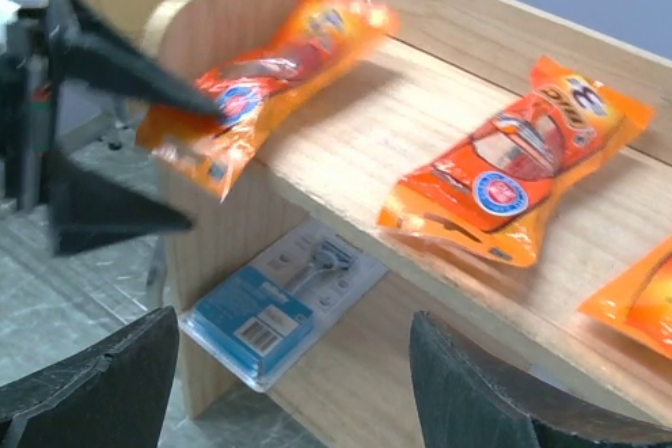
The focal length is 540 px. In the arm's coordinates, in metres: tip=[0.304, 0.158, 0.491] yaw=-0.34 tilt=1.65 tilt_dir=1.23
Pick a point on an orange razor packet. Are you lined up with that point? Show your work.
Orange razor packet: pixel (330, 33)
Where the gripper would land if it went straight down: (279, 419)
Error right in the image ≈ 0.019 m
Error up in the image ≈ 0.236 m
Image right, in the arm's axes = (cos(yaw), sin(yaw)) = (cos(-0.34), sin(-0.34)) = (0.943, -0.333)
Image up, in the arm's axes = (-sin(yaw), cos(yaw)) = (0.333, 0.943)
Move = error right × image right + error up × image up = 0.019 × (0.943, -0.333) + 0.236 × (0.333, 0.943) = (0.097, 0.216) m
New position = tip + move = (0.304, 0.158) + (0.097, 0.216) = (0.401, 0.374) m
Length of the move = √(0.097² + 0.216²) = 0.237 m
Lined up (within 0.02 m)? 0.237 ≥ 0.02, so no
